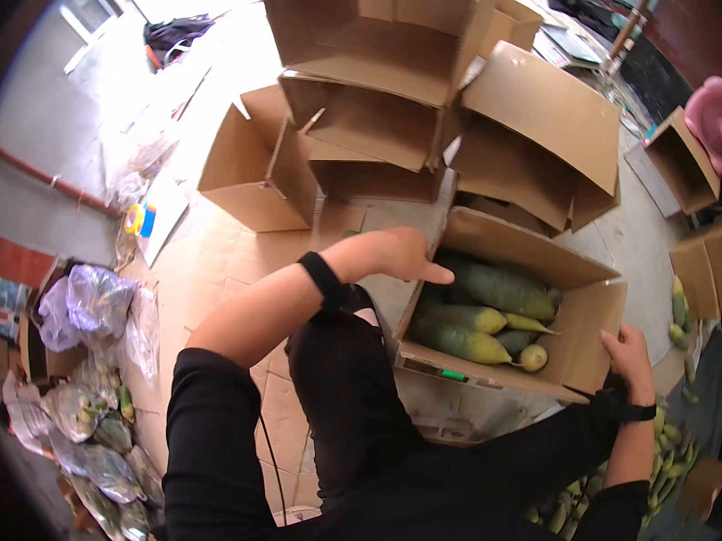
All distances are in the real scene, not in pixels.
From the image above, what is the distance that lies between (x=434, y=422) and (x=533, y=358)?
37.3cm

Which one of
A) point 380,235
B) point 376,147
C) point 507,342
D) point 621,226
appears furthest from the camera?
point 621,226

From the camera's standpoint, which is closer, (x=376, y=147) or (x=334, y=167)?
(x=376, y=147)

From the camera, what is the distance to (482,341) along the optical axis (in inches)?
16.83

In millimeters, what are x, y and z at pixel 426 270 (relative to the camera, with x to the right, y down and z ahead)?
(77, 0, 319)

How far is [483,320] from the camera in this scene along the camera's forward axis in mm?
471

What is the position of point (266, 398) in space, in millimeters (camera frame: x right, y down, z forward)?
(-306, 399, 773)

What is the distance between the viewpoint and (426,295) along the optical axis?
21.93 inches

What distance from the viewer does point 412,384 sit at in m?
0.719

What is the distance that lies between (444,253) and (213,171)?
592mm

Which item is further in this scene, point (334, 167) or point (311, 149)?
point (334, 167)

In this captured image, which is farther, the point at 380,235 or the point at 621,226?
the point at 621,226

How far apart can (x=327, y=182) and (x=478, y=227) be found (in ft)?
1.960

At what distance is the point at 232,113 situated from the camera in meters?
0.645

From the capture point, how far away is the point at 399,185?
0.824 m

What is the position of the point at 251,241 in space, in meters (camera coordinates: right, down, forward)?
(-0.363, -0.094, 0.867)

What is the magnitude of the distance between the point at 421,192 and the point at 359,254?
0.609m

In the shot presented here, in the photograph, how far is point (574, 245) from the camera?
26.34 inches

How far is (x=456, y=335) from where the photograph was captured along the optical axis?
17.44 inches

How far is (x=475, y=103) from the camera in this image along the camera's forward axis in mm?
378

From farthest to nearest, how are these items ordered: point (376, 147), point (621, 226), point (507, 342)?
point (621, 226) > point (376, 147) > point (507, 342)

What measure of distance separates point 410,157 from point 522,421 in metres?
0.792

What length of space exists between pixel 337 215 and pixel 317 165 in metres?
0.206
